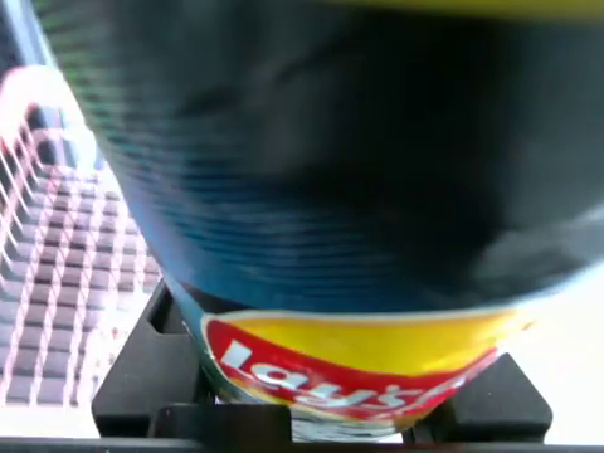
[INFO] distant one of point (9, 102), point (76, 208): point (76, 208)
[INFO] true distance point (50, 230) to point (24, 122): 4 in
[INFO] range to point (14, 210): 15 in
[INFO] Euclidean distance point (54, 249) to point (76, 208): 2 in
